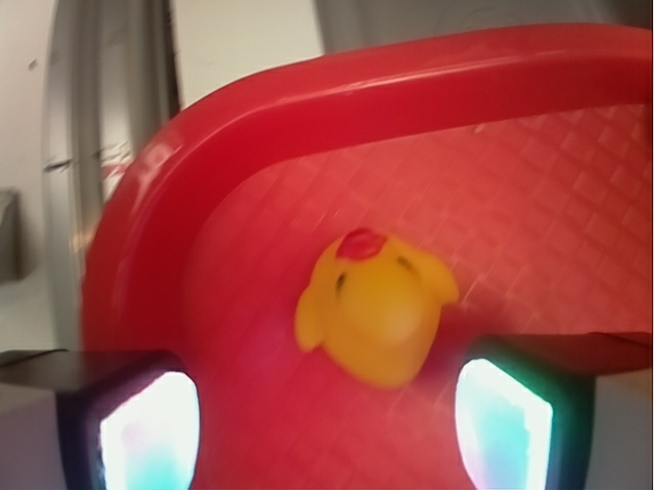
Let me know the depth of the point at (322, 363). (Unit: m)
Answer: ~0.087 metres
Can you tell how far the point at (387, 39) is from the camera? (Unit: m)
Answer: ~0.103 metres
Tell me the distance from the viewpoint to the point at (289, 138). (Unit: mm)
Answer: ~86 millimetres
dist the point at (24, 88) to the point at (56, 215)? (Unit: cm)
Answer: ~8.5 centimetres
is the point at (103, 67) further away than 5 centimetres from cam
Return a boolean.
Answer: True
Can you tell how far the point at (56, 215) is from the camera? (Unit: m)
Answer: ~0.090 metres
